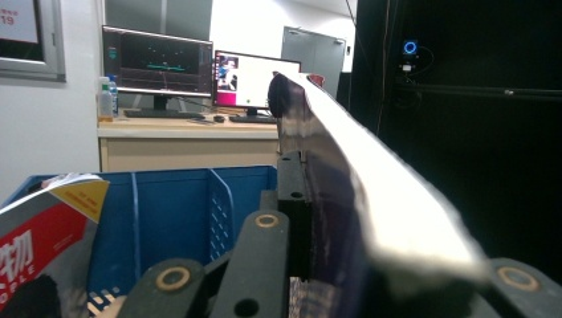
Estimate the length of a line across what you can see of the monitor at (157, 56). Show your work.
Actual span ≈ 35.5 cm
Endpoints: (151, 95), (161, 35)
Apparent span = √((161 − 151)² + (95 − 35)²) = 61 px
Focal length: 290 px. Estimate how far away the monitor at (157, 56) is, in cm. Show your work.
Depth = focal length × actual span / apparent span = 290 × 35.5 / 61 = 168.8 cm
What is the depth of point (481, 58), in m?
1.270
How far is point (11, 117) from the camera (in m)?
1.129
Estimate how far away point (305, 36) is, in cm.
509.5
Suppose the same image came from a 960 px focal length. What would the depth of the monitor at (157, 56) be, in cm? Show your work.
Depth = focal length × actual span / apparent span = 960 × 35.5 / 61 = 558.7 cm
